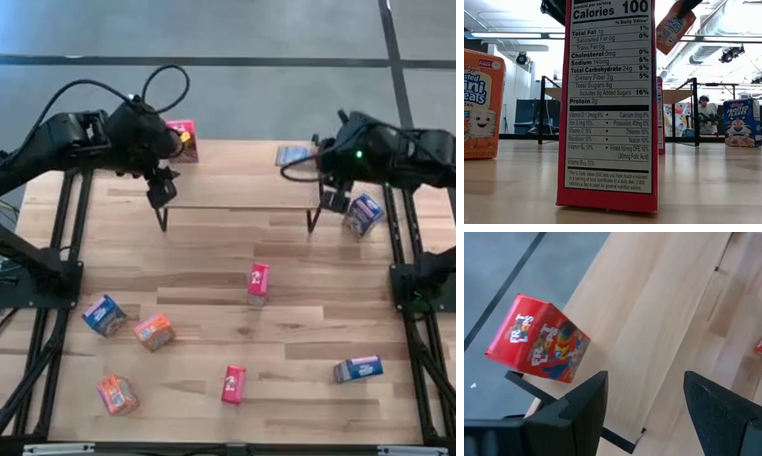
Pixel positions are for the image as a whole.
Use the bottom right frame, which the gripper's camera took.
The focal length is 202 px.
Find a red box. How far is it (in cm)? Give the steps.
Position in the image: (539, 341)
Opposite edges: (525, 373), (556, 307)
Span in pixels = √((556 − 525)² + (373 − 307)²) = 73 px
True span ≈ 7.2 cm
Distance from the camera = focal length × true span / span in pixels = 202 × 7.2 / 73 = 19.9 cm
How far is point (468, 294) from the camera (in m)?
1.724
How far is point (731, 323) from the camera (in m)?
0.433
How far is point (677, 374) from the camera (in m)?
0.419
